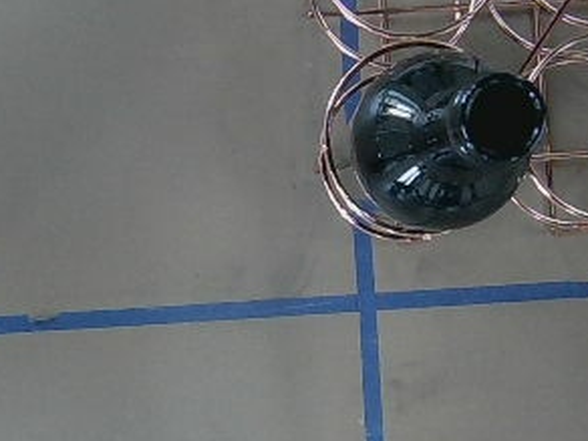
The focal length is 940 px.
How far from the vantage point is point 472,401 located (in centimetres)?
52.4

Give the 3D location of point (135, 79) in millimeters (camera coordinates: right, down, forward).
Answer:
(-90, -80, 537)

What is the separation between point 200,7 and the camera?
0.540 m

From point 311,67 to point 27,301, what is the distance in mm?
208

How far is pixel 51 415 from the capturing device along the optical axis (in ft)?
1.719

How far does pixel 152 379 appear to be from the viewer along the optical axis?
1.723ft

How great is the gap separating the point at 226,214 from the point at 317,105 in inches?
3.17

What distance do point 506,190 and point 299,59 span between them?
0.212m

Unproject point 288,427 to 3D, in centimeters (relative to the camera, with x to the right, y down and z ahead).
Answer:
(-0.3, 11.7, 52.3)

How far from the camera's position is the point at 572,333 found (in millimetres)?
527

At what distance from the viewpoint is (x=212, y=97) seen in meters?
0.536

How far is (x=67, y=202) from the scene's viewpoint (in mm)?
532

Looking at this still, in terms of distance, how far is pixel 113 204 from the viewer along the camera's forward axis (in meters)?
0.532

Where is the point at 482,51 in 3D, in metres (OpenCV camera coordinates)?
(0.107, -0.096, 0.538)

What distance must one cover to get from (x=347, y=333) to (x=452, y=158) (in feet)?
0.693

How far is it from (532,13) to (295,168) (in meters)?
0.162

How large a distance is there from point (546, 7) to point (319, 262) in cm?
19.0

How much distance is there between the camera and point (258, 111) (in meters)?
0.536
